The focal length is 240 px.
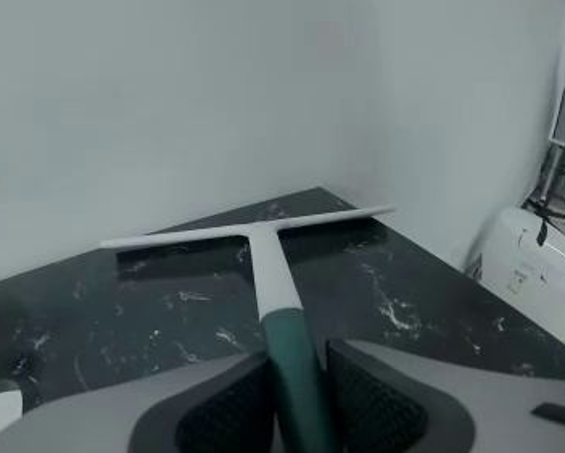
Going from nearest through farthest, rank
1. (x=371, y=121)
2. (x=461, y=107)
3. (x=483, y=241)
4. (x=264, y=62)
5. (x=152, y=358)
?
(x=152, y=358) < (x=264, y=62) < (x=371, y=121) < (x=461, y=107) < (x=483, y=241)

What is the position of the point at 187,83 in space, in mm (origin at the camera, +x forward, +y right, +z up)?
(181, -81, 120)

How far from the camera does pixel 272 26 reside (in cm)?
19.0

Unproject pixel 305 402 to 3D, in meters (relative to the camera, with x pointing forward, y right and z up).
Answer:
(0.091, 0.009, -0.076)

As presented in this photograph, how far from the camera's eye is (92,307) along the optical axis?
0.141m

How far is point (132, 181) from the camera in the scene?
193 millimetres

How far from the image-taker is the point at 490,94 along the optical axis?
1.559 feet

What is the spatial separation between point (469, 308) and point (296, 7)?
11.83 inches

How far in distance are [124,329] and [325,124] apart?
0.279 m

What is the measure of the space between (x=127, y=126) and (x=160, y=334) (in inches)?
6.30

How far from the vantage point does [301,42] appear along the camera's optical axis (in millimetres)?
212

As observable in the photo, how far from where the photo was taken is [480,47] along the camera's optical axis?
37.2 centimetres

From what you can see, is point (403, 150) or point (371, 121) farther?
point (403, 150)

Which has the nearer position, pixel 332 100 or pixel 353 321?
pixel 353 321

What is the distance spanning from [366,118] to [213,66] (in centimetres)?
21.2

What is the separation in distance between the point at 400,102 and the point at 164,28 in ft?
1.063

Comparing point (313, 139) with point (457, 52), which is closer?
point (313, 139)

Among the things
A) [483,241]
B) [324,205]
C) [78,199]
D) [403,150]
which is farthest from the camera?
[483,241]

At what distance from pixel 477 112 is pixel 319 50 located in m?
0.521

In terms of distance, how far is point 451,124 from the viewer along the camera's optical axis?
0.430 metres

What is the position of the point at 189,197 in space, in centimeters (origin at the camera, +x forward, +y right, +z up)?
(22.8, -9.1, 2.8)

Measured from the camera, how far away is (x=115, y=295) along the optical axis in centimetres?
15.0

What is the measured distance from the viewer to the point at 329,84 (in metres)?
0.252
